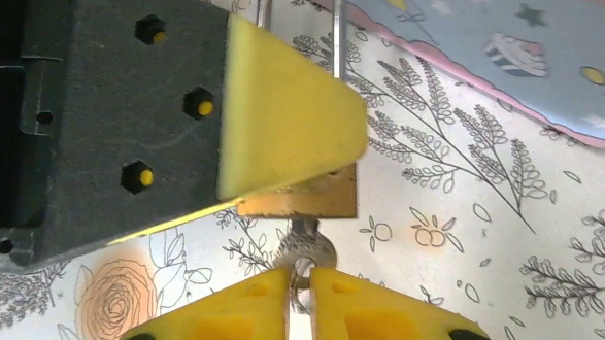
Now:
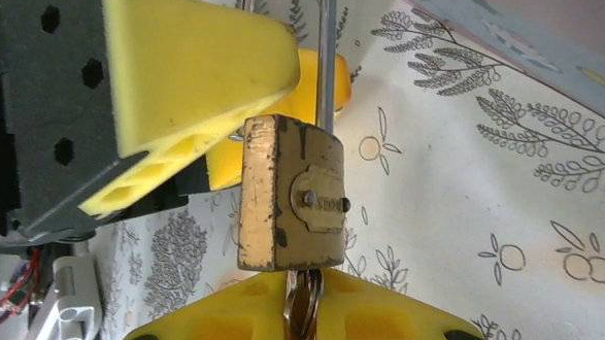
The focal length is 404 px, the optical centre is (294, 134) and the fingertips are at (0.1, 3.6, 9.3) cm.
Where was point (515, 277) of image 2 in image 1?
[384, 246]
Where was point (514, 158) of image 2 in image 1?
[389, 162]
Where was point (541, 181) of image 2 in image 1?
[406, 179]
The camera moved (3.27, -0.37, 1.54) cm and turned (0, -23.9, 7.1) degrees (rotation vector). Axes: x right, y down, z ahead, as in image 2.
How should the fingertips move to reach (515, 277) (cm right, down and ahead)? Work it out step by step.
Same point in image 1: (384, 246)
Lens distortion: small
Without the rotation = (384, 246) rotated by (0, 23.9, -7.1) degrees = (610, 244)
Shift in x = 610 − 515 = 95 px
Pixels from centre = 610 − 294 = 316 px
Depth = (focal length × move right − pixels from centre × move ahead) ÷ shift = (404 × 3.27 − 316 × 1.54) ÷ 95 = (1321.08 − 486.64) ÷ 95 = 834.44 ÷ 95 = 8.8 cm
Right of the camera = (x − centre x) × depth ÷ focal length = (515 − 294) × 8.8 ÷ 404 = 4.8 cm
Down from the camera = (y − centre y) × depth ÷ focal length = (277 − 134) × 8.8 ÷ 404 = 3.1 cm
From the fingertips = (right, down, depth) − fingertips = (4.8, 3.1, 8.8) − (0.1, 3.6, 9.3) = (4.7, -0.5, -0.5) cm
Between the fingers? maybe
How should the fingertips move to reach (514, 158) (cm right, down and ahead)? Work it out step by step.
Same point in image 1: (389, 162)
Lens distortion: small
Without the rotation = (389, 162) rotated by (0, 23.9, -7.1) degrees = (603, 141)
Shift in x = 603 − 514 = 89 px
Pixels from centre = 603 − 294 = 309 px
Depth = (focal length × move right − pixels from centre × move ahead) ÷ shift = (404 × 3.27 − 309 × 1.54) ÷ 89 = (1321.08 − 475.86) ÷ 89 = 845.22 ÷ 89 = 9.5 cm
Right of the camera = (x − centre x) × depth ÷ focal length = (514 − 294) × 9.5 ÷ 404 = 5.2 cm
Down from the camera = (y − centre y) × depth ÷ focal length = (158 − 134) × 9.5 ÷ 404 = 0.6 cm
From the fingertips = (right, down, depth) − fingertips = (5.2, 0.6, 9.5) − (0.1, 3.6, 9.3) = (5.1, -3.0, 0.2) cm
Between the fingers? no
